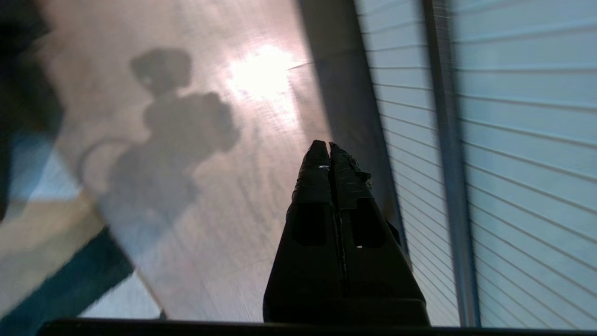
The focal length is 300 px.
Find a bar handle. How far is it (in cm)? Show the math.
Pixel: (446, 140)
Edge pixels: (441, 164), (465, 161)
Apparent size = sqrt((465 - 441)^2 + (164 - 161)^2) = 24 px
Actual size ≈ 2.1 cm
Depth = focal length * actual size / apparent size = 300 * 2.1 / 24 = 26.2 cm
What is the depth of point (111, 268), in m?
0.496
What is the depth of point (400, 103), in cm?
34.6
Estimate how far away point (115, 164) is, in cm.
45.5
